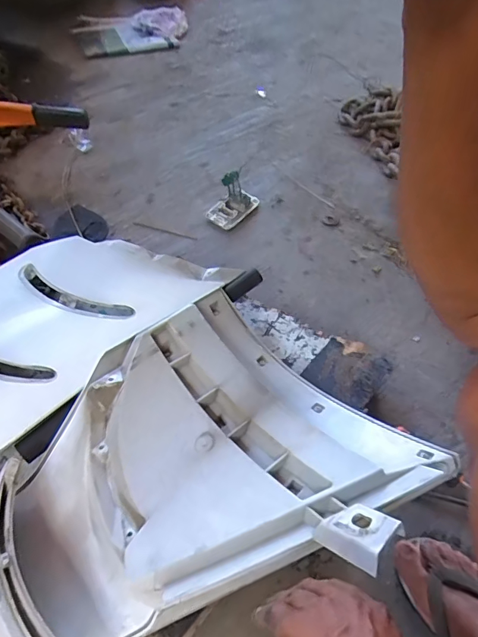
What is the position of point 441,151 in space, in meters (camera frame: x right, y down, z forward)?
(0.102, -0.084, 0.220)

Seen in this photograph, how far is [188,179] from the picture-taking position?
0.919 meters

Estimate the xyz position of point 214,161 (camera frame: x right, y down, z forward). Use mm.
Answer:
(-56, -355, 983)

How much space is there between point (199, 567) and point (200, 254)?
1.789ft

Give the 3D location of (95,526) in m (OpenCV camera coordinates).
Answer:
(-0.160, 0.231, 0.485)

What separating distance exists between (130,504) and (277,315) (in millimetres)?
357

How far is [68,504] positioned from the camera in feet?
1.607

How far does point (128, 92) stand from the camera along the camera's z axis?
110.2 centimetres

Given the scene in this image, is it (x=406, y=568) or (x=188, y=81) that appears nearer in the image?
(x=406, y=568)

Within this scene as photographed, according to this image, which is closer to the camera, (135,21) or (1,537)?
(1,537)

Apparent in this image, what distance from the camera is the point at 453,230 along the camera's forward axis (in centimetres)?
24.7

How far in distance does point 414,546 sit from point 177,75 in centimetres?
112.0

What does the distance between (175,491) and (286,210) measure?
2.013 ft

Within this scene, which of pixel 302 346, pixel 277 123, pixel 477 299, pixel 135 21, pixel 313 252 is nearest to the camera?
pixel 477 299

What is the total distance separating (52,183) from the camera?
93.3cm

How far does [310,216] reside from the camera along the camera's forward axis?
88.3cm

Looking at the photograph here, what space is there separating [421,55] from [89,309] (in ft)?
1.613

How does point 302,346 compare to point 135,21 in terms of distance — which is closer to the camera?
point 302,346

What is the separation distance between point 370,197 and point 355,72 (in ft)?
1.354

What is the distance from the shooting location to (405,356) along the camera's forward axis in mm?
720

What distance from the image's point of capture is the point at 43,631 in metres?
0.397

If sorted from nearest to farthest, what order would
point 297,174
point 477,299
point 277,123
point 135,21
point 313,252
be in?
point 477,299 < point 313,252 < point 297,174 < point 277,123 < point 135,21

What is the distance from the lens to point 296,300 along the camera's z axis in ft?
2.519
